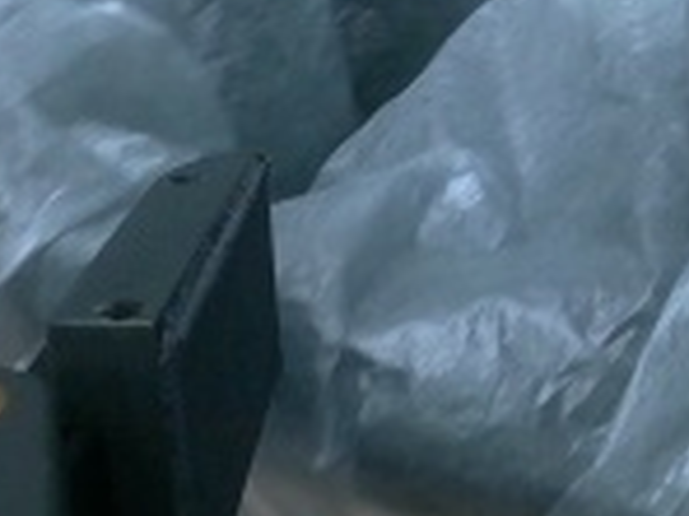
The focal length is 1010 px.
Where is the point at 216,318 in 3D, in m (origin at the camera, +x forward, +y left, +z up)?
(0.088, 0.011, -0.005)

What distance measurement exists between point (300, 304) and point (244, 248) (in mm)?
30

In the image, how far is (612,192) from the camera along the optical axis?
13.9 centimetres

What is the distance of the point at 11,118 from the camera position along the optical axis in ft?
0.448

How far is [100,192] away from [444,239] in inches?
1.76

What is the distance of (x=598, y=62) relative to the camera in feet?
0.513

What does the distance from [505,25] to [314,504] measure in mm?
88

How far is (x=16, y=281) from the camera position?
12.4 cm

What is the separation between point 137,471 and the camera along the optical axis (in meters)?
0.081

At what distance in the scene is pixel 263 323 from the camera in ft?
0.339

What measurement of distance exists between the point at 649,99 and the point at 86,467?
103 millimetres

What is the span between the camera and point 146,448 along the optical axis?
8.0 centimetres

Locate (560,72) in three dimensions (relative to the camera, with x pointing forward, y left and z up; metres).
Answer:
(0.158, -0.034, 0.030)

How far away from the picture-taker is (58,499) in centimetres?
6.8

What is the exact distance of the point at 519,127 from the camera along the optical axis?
0.500 feet

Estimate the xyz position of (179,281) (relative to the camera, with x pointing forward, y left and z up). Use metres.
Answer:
(0.085, 0.013, -0.002)
